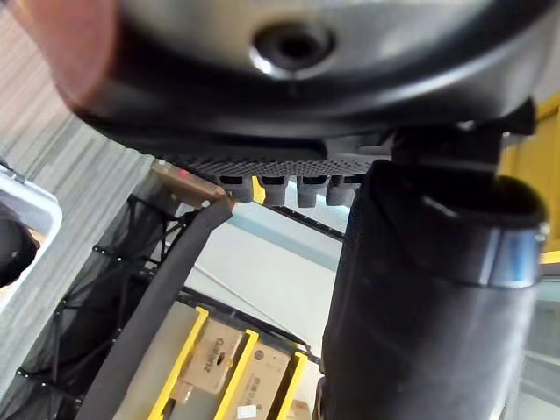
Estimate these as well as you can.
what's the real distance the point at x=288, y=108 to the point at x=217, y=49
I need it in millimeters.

Somewhere around 15 millimeters.

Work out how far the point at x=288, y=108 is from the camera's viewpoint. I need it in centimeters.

It's 5.0 centimeters away.

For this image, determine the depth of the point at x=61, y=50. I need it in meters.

It's roughly 0.045 meters from the lens.

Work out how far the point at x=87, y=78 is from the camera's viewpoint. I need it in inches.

Looks like 1.9 inches.

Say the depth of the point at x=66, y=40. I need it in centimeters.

Estimated at 4.4 centimeters.

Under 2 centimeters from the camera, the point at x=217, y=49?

No

